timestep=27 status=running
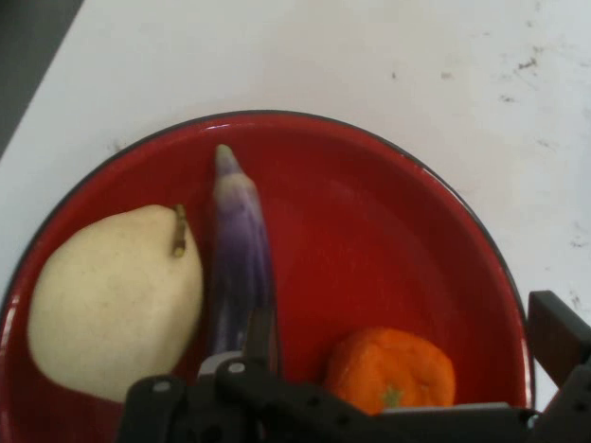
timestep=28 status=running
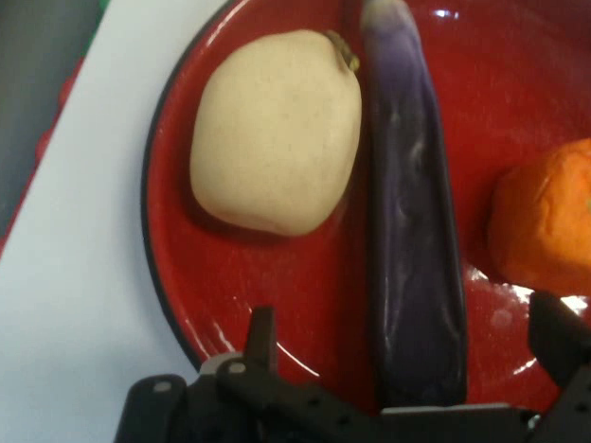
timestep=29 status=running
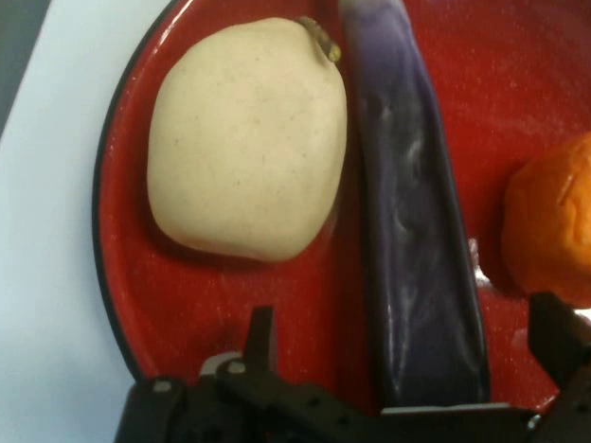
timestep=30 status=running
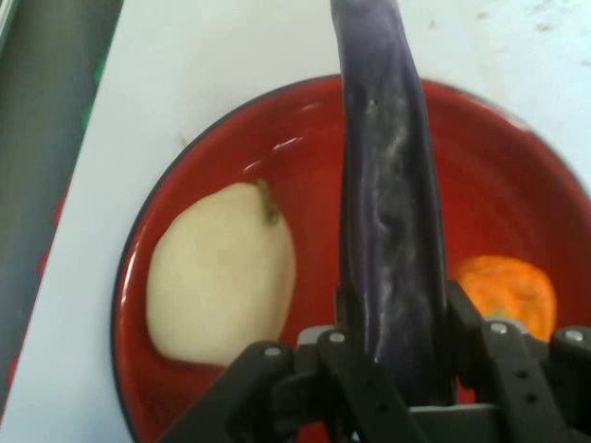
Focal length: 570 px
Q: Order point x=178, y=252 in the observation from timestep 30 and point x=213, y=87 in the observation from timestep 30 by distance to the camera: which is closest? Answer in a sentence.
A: Pretty sure it's point x=178, y=252 in the observation from timestep 30.
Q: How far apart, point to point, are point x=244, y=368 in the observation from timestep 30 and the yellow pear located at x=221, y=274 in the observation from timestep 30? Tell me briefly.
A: 0.127 metres
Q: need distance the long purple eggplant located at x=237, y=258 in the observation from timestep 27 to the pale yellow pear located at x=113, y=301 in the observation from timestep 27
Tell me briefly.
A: 0.059 metres or so.
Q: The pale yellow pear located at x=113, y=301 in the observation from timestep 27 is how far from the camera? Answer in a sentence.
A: The pale yellow pear located at x=113, y=301 in the observation from timestep 27 sits about 0.236 metres away.
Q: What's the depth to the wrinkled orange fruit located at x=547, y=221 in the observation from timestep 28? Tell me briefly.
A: Estimated at 0.217 metres.
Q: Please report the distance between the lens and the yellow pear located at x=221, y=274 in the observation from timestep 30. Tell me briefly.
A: Depth: 0.251 metres.
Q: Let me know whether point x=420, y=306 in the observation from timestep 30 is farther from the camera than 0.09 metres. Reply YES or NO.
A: YES.
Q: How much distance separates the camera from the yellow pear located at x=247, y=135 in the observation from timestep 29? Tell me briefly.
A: About 0.174 metres from the camera.
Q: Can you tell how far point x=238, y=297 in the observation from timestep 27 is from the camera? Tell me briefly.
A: 0.263 metres from the camera.
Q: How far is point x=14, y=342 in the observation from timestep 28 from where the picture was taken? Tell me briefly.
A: Roughly 0.252 metres.
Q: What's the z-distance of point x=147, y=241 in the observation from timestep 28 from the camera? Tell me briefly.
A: Looks like 0.232 metres.
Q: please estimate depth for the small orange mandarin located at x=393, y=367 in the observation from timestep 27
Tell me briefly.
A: 0.240 metres from the camera.
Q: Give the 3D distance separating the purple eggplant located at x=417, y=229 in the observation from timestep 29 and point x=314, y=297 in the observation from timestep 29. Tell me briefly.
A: Around 0.050 metres.
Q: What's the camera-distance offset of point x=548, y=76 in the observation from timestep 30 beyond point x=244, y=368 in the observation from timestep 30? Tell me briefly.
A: By about 0.205 metres.
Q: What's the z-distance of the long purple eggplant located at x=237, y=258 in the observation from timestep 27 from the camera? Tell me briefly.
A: Somewhere near 0.267 metres.
